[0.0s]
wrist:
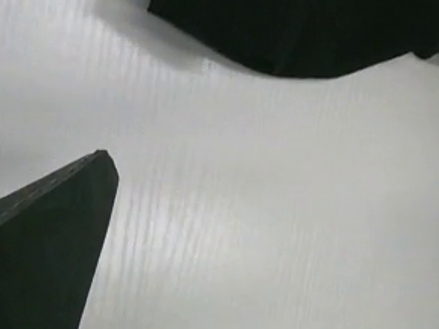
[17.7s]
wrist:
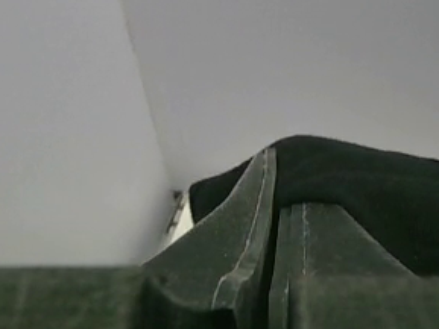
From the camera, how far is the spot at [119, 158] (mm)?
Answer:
739 mm
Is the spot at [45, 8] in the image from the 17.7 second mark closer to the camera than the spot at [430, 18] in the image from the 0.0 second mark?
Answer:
nope
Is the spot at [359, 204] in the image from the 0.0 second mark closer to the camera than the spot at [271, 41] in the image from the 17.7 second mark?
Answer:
yep
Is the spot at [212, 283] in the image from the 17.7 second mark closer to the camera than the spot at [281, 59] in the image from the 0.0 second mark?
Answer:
yep
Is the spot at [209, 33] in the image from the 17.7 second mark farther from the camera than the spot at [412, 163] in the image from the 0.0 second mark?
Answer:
yep
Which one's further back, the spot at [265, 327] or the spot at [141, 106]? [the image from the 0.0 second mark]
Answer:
the spot at [265, 327]
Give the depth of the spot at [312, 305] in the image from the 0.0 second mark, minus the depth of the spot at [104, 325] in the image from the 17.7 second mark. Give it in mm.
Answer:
303 mm
